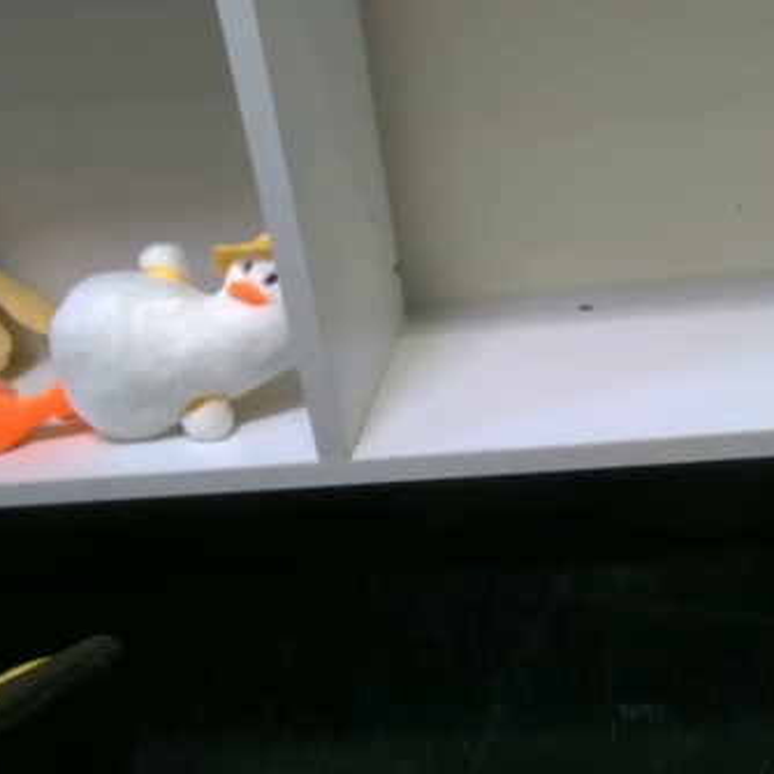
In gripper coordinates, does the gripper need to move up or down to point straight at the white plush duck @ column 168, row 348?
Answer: To aim directly at the white plush duck @ column 168, row 348, the end effector must shift, in its own frame, down.
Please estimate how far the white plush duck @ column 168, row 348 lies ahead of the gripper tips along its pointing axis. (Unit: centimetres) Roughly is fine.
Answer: 22 centimeters along the approach axis.
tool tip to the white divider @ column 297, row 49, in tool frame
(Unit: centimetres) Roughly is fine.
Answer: 8 centimeters to the left, 6 centimeters up and 25 centimeters forward in the gripper frame.
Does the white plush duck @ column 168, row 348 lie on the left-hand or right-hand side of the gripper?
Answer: left
